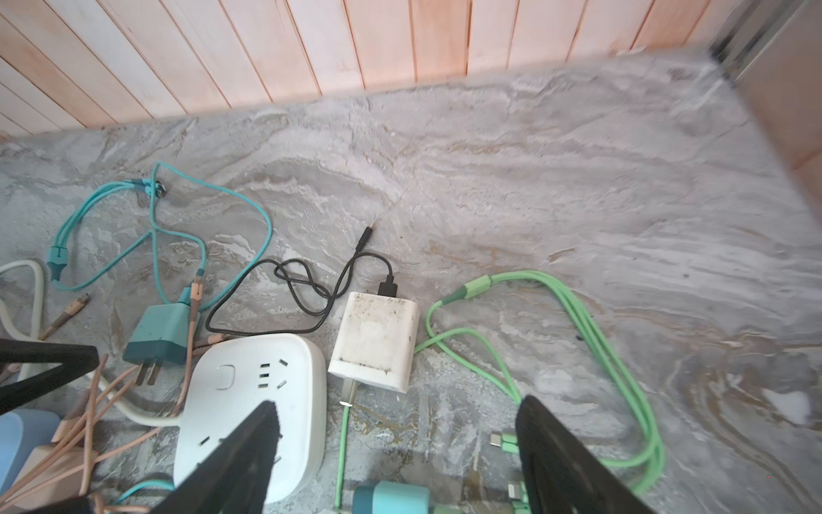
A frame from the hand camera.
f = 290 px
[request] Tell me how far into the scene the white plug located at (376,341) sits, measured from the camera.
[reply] around 199 mm
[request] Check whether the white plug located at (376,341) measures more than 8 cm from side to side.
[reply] no
